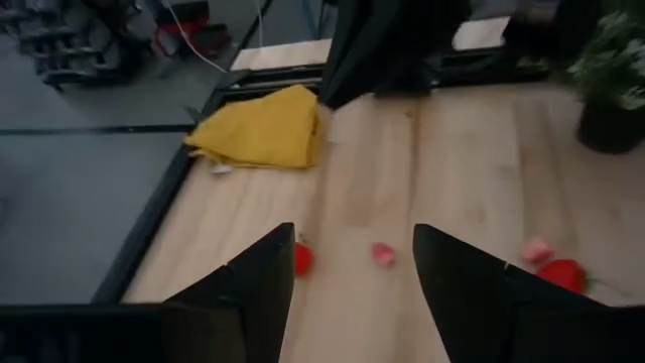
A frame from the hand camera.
What is the distance between the camera and point (199,229)? In centimetres, please. Tell me briefly. -> About 50.8 cm from the camera.
What is the distance between the camera and point (236,31)? In centimetres, please. Tell me briefly. -> About 290.1 cm from the camera.
What is the distance between the camera and point (497,202)? In centimetres, please. Tell me briefly. -> About 41.2 cm from the camera.
What is the distance between the camera and point (300,197)? In centimetres, please. Tell me briefly. -> About 49.7 cm from the camera.
What is the distance between the camera and point (27,77)? In centimetres, please. Tell me briefly. -> About 338.5 cm from the camera.
What is the distance between the camera and point (317,316)? In centimetres, please. Tell me briefly. -> About 38.5 cm from the camera.
What is the depth value of point (604,97)? In centimetres, please. Tell me briefly. -> 32.3 cm from the camera.
Let me check the distance from point (300,197) to point (604,97). In centimetres, please. Tell me briefly. -> About 37.6 cm apart.
